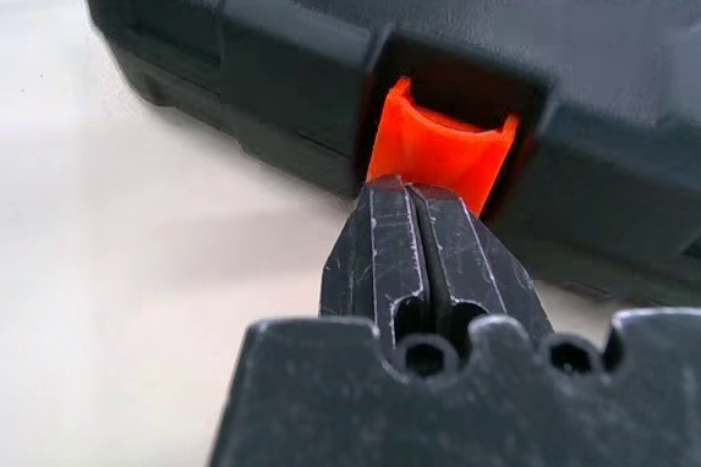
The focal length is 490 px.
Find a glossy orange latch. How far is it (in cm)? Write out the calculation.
Location: (441, 148)
Edge pixels: (379, 127), (501, 169)
Span in the image = sqrt((501 - 379)^2 + (169 - 127)^2) = 129 px
Actual span: about 2.7 cm
Distance from the camera = focal length * actual span / span in the image = 490 * 2.7 / 129 = 10.3 cm
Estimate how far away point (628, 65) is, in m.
0.10
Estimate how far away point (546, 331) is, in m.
0.06
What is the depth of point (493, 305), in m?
0.06
